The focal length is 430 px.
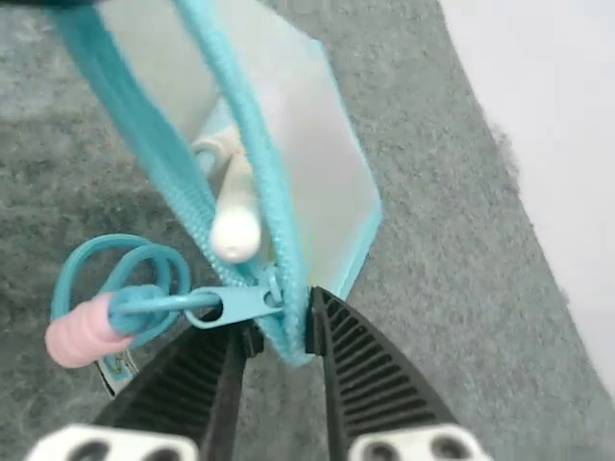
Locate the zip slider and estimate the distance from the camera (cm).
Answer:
[235, 305], 10.3 cm

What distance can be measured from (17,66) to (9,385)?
0.454 ft

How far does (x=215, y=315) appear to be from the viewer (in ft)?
0.337

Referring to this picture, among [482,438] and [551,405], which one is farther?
[551,405]

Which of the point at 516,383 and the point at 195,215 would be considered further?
the point at 516,383

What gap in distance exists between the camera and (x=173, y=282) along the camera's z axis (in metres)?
0.208

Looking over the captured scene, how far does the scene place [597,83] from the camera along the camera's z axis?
1.150 ft

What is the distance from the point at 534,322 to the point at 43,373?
0.362 metres

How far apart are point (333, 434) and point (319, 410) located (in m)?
0.168

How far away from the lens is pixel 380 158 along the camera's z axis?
0.320m

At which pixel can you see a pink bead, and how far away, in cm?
[76,336], 10.7 cm

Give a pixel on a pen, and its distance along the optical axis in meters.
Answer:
[235, 231], 0.094 meters

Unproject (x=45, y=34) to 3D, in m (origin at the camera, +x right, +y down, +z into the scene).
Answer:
(-0.130, -0.094, 0.207)

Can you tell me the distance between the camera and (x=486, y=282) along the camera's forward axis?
35.4 centimetres

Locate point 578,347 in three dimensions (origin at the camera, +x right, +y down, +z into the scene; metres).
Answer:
(0.244, 0.109, 0.405)

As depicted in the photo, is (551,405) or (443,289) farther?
(551,405)

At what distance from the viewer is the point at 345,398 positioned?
86 mm

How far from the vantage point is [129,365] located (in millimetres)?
186

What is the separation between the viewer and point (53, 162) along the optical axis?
194mm

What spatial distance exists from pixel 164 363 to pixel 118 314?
0.063ft
